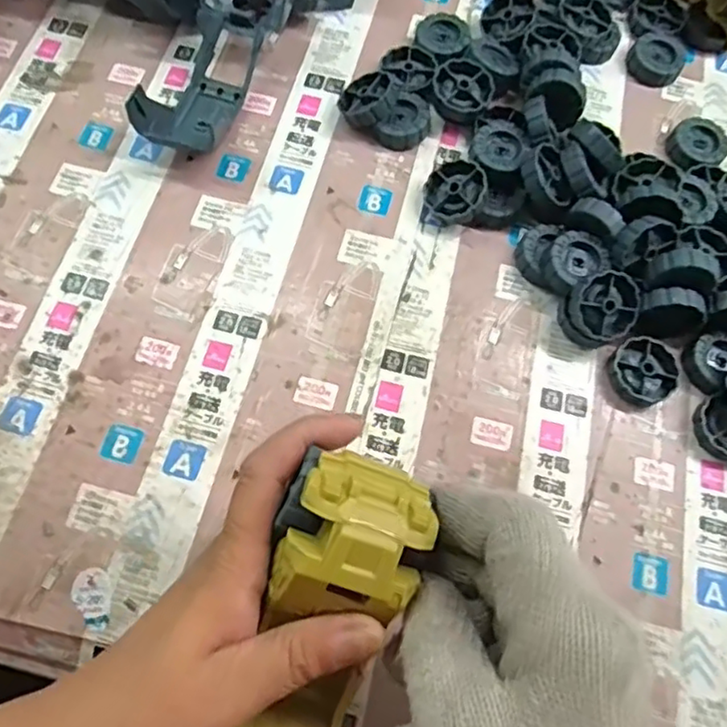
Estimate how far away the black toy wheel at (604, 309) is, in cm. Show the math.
Opposite edges: (557, 310), (639, 310)
Actual size ≈ 4.8 cm
Apparent size = 639 - 557 = 82 px
Focal length ≈ 640 px
Distance = focal length · actual size / apparent size = 640 · 4.8 / 82 = 37.5 cm
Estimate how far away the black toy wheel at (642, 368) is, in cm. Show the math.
Opposite edges: (606, 371), (679, 371)
Actual size ≈ 4.3 cm
Apparent size = 679 - 606 = 73 px
Distance = focal length · actual size / apparent size = 640 · 4.3 / 73 = 37.7 cm
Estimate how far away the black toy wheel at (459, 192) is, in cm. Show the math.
Opposite edges: (456, 160), (455, 225)
Actual size ≈ 4.1 cm
Apparent size = √((456 - 455)² + (225 - 160)²) = 65 px
Distance = focal length · actual size / apparent size = 640 · 4.1 / 65 = 40.4 cm
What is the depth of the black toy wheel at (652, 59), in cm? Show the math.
Opposite edges: (625, 59), (686, 59)
Actual size ≈ 4.4 cm
Apparent size = 686 - 625 = 61 px
Distance = focal length · actual size / apparent size = 640 · 4.4 / 61 = 46.2 cm
